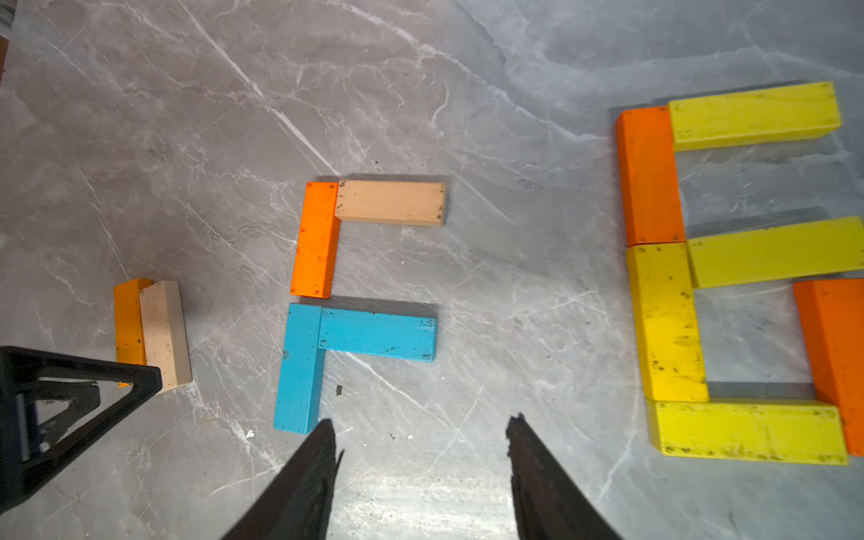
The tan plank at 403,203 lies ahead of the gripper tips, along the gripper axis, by 16.8 centimetres.
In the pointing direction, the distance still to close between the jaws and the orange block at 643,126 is 16.4 centimetres.
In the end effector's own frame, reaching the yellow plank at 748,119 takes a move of 20.9 centimetres right, 7.9 centimetres up and 15.3 centimetres forward.
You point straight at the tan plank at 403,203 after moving 1.7 centimetres left and 2.2 centimetres up.
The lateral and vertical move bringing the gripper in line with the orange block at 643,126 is 15.0 centimetres right and 7.4 centimetres up.
